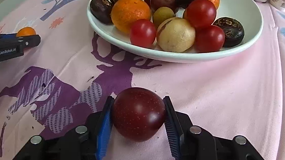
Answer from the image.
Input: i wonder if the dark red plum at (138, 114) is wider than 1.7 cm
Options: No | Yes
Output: Yes
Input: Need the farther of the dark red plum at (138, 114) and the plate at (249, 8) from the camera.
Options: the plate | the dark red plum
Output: the plate
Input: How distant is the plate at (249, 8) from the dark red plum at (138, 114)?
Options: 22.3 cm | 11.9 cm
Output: 22.3 cm
